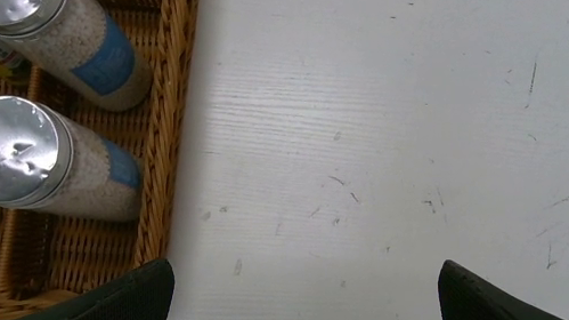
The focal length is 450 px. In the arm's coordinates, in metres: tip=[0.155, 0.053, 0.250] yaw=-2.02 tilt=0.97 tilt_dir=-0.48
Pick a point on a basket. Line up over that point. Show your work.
Basket: at (24, 262)
Spot straight below the gripper: (302, 261)
Error right in the image ≈ -0.213 m
Error up in the image ≈ -0.003 m
Image right, in the arm's axes = (cos(yaw), sin(yaw)) = (cos(-2.02), sin(-2.02)) = (-0.434, -0.901)
Image up, in the arm's axes = (-sin(yaw), cos(yaw)) = (0.901, -0.434)
Move = error right × image right + error up × image up = -0.213 × (-0.434, -0.901) + (-0.003) × (0.901, -0.434) = (0.090, 0.193) m
Target = tip + move = (0.155, 0.053) + (0.090, 0.193) = (0.245, 0.246) m
Length of the move = √(0.090² + 0.193²) = 0.213 m
Already lined up (within 0.02 m)? 0.213 ≥ 0.02, so no
